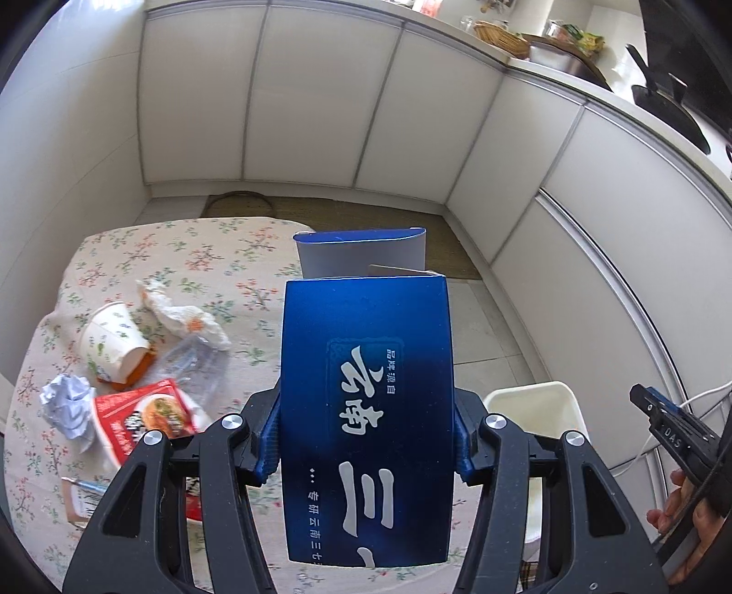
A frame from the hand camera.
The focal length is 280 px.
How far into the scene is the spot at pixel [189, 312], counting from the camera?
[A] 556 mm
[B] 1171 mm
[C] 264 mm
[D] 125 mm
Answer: [C] 264 mm
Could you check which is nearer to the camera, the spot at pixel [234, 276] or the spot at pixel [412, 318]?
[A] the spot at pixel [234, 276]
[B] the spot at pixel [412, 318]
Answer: [B] the spot at pixel [412, 318]
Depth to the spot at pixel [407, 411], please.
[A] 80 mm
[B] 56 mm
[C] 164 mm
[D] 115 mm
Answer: [A] 80 mm
